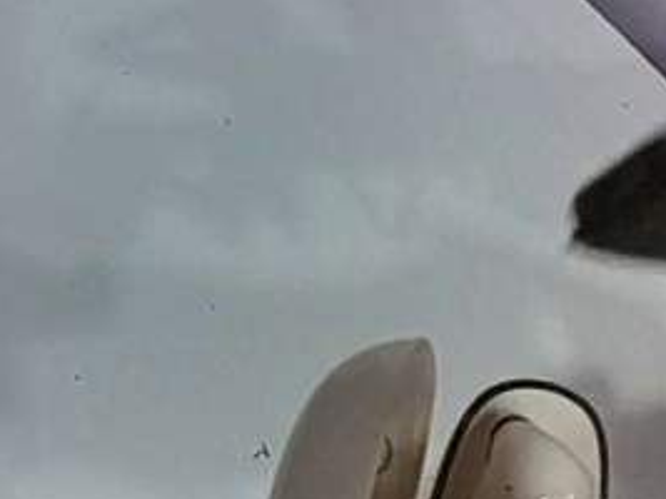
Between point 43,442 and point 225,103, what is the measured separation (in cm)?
23.5

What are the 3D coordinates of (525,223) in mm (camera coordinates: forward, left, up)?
(542, -123, 16)

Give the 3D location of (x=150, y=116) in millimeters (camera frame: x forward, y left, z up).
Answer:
(478, 104, 76)

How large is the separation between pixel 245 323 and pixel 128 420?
82 millimetres

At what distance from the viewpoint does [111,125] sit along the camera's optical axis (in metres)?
0.465

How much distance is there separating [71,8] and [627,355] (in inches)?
16.10

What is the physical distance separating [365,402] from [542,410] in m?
0.026

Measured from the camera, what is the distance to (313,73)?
544 millimetres

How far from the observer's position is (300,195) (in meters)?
0.487

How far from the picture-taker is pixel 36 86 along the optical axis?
459mm

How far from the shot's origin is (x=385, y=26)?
59.8 cm

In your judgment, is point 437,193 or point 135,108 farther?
point 437,193

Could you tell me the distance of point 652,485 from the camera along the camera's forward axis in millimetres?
469

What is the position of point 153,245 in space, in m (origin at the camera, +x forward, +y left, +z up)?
(0.435, 0.092, 0.001)

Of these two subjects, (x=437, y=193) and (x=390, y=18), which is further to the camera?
(x=390, y=18)

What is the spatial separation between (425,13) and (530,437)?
1.817 feet

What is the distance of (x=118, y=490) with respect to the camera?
363mm

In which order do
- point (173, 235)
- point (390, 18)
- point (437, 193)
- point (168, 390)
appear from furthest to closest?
point (390, 18) > point (437, 193) > point (173, 235) > point (168, 390)

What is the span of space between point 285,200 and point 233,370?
0.367ft

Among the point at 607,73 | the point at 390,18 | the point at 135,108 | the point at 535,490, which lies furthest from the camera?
the point at 607,73

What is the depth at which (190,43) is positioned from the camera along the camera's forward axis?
0.519m

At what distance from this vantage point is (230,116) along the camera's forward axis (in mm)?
500
